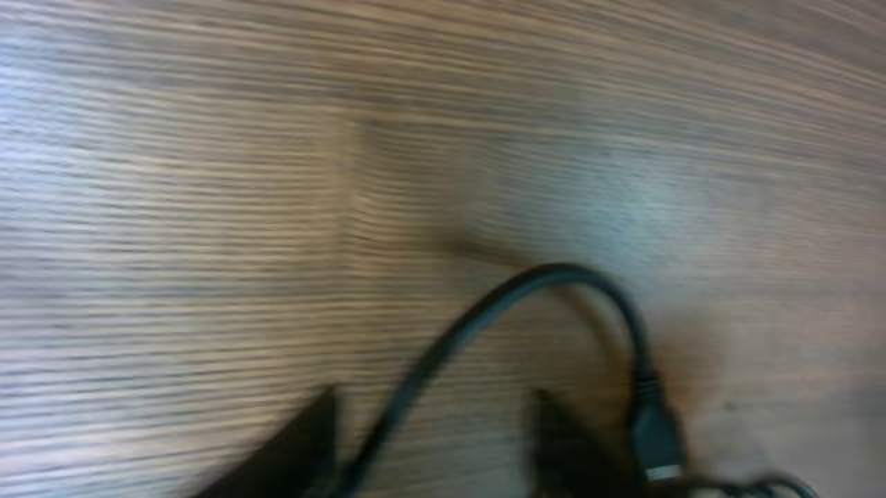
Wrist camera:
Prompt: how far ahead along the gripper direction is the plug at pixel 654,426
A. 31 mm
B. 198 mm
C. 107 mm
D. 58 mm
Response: D

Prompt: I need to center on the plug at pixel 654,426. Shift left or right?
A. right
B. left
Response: A

